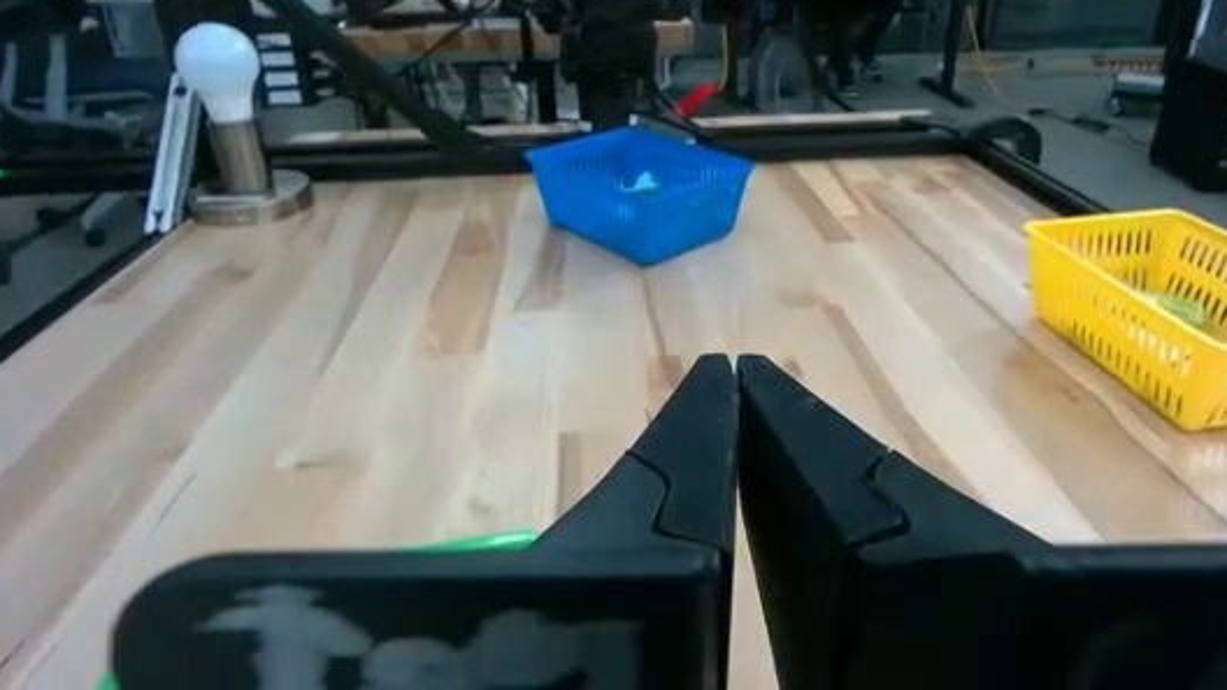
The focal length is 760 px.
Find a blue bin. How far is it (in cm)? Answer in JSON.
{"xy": [647, 224], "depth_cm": 52.3}
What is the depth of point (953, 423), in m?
0.37
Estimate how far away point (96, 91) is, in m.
2.30
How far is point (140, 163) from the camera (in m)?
0.71
